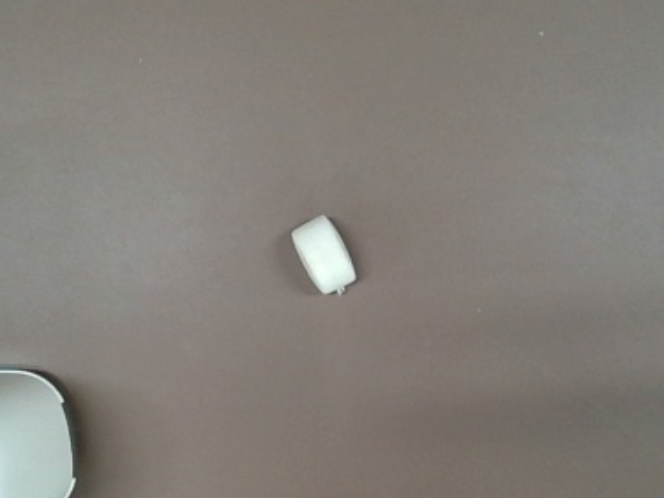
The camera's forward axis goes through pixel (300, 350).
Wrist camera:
Express the location of the bun relative to the camera as a 3D vector in centimeters, with the axes being x right, y down, z forward. (2.1, -7.6, 56.1)
